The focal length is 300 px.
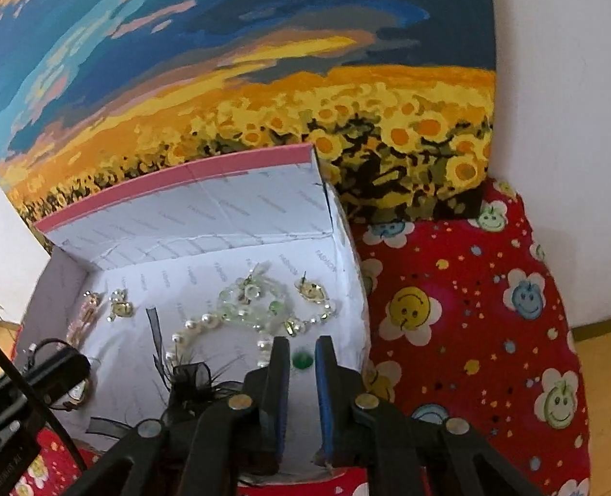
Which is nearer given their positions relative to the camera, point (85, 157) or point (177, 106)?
point (177, 106)

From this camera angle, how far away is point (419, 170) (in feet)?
0.61

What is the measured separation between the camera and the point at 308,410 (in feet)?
0.47

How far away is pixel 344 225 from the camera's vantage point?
0.15 m

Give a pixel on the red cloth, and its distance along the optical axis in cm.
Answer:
(468, 322), 15.7 cm

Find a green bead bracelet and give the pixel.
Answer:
(251, 303)

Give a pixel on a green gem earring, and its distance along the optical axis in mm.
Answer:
(302,359), 164 mm

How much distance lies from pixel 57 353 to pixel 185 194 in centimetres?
13.9

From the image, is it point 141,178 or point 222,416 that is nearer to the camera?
point 222,416

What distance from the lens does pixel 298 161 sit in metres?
0.16

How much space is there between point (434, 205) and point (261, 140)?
13.1cm

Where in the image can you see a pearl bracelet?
(190, 329)

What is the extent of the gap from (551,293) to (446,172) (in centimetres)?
11.5

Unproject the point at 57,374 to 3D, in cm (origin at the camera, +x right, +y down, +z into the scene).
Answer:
(-14.2, 6.9, 11.3)

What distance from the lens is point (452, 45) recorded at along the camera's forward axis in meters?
0.12

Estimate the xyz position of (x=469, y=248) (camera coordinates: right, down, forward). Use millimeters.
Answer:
(117, -1, 190)

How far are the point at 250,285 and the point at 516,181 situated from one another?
0.851ft

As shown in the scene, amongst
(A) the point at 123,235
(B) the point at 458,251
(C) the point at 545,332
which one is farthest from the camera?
(A) the point at 123,235

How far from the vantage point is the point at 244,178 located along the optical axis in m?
0.17

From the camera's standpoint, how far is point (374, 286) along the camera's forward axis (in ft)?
0.61

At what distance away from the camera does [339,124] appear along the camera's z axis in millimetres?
172
